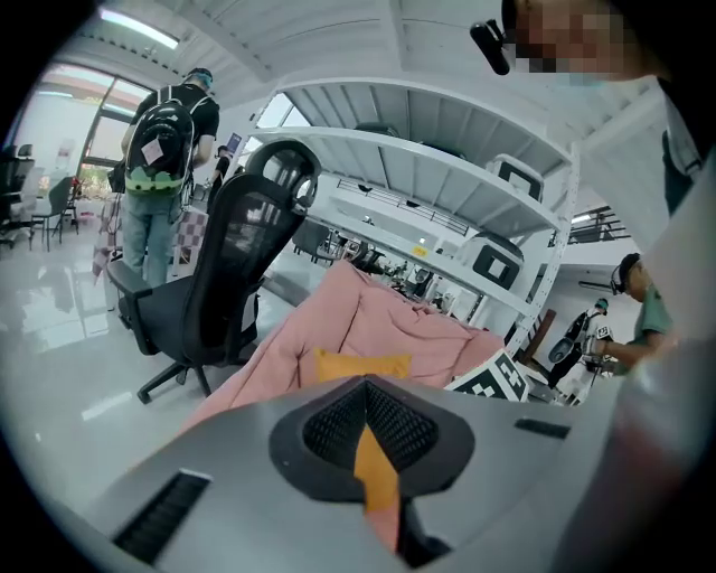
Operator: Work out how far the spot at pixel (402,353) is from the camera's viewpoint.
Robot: 46.5 cm
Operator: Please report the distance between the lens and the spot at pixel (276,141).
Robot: 32.4 cm
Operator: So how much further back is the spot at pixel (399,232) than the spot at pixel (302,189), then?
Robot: 507.6 cm
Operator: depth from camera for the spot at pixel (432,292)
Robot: 402.8 cm
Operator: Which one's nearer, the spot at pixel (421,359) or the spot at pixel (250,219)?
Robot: the spot at pixel (250,219)
